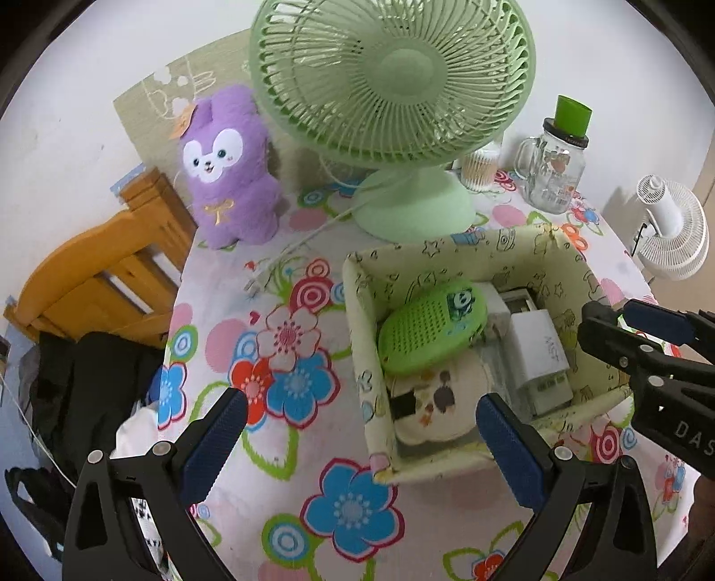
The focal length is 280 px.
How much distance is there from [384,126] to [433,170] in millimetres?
233

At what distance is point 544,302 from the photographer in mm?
224

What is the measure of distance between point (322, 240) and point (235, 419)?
0.280 metres

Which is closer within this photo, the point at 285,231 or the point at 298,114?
the point at 298,114

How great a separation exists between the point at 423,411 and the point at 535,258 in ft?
0.549

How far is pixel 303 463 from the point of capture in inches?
8.13

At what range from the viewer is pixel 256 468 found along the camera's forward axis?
20.6 cm

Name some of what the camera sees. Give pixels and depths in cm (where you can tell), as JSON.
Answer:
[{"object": "white charger", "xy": [541, 357], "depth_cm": 17.3}, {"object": "wooden chair", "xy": [103, 277]}, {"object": "flowered worktop", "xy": [285, 339], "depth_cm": 27.1}, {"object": "purple plush toy", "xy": [232, 165], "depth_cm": 26.6}, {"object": "fabric box", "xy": [357, 339], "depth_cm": 15.8}]

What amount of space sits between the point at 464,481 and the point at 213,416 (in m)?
0.198

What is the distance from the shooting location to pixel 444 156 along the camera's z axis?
0.696ft

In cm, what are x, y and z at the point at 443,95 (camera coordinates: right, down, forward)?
(5.6, -14.6, 13.5)

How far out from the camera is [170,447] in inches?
2.49

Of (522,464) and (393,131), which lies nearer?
(522,464)

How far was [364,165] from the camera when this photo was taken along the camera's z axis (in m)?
0.224

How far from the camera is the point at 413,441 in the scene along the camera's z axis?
0.571 feet

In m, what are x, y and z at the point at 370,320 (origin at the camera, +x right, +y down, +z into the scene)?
(0.007, 0.006, 0.189)

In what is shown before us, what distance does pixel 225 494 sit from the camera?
192mm

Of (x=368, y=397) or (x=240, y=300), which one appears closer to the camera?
(x=368, y=397)
